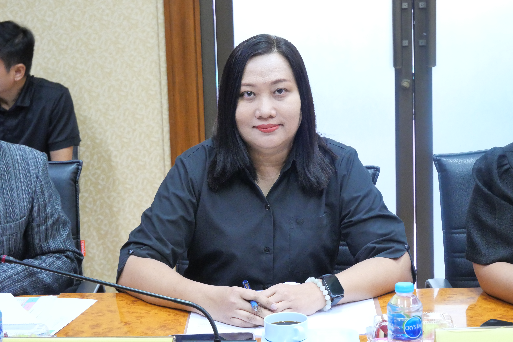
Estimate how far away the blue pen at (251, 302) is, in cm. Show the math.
Opposite edges: (243, 280), (256, 311)
Physical size across the view ≈ 6.5 cm
Size in the image = √((256 − 243)² + (311 − 280)²) = 34 px
Focal length ≈ 1270 px
Distance = focal length × physical size ÷ size in the image = 1270 × 6.5 ÷ 34 = 242.8 cm
